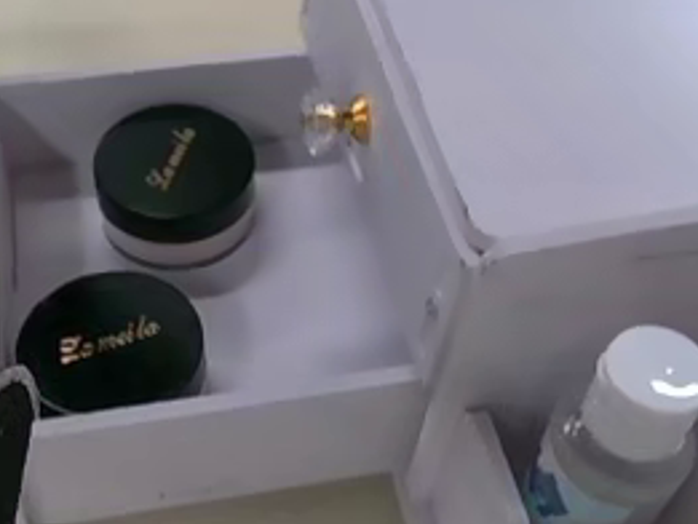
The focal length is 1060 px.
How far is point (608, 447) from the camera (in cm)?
22.5
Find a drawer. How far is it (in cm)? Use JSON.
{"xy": [311, 402], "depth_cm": 27.8}
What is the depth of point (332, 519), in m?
0.317
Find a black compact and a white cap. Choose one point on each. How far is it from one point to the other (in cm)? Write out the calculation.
Black compact: pixel (110, 338), depth ≈ 30.1 cm
White cap: pixel (651, 391), depth ≈ 21.1 cm
Offset across the image ≈ 12.5 cm
Depth offset = 30.1 - 21.1 = 9.0 cm
Total distance = √(offset across the image² + depth offset²) = √(12.5² + 9.0²) = 15.4 cm
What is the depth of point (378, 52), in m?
0.273
